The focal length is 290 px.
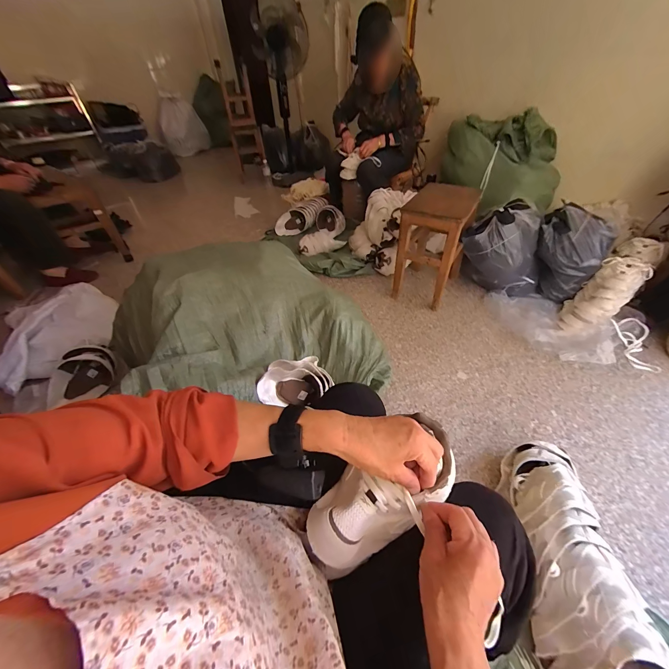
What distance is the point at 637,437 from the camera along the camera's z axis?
85.7 centimetres

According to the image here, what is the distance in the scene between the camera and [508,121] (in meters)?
1.579

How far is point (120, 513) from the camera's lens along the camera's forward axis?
0.722 ft

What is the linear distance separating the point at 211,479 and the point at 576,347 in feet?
4.111

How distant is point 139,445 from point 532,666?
81.7 centimetres

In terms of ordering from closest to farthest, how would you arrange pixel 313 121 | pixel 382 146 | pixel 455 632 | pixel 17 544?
pixel 17 544
pixel 455 632
pixel 382 146
pixel 313 121

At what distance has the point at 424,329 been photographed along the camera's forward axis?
3.975 feet

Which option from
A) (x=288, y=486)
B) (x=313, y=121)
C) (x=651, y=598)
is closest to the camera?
(x=288, y=486)

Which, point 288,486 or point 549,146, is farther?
point 549,146

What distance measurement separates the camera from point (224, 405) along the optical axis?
1.032 feet

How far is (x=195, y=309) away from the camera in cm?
84.7

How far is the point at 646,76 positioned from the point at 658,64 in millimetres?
54

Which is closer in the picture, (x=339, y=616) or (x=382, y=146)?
(x=339, y=616)

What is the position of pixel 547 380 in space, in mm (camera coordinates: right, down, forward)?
(748, 163, 1010)

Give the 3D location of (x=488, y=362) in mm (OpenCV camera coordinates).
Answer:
(573, 103, 1075)

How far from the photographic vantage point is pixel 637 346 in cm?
109.2

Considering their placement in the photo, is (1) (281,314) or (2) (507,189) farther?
(2) (507,189)

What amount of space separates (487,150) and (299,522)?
191.7 cm

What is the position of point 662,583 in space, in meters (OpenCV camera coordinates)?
(0.717, 0.544, 0.629)

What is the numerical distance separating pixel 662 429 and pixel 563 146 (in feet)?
6.556

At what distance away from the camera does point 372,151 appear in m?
1.516

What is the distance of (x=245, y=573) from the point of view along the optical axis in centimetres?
27.1

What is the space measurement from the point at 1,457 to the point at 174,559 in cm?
13.6
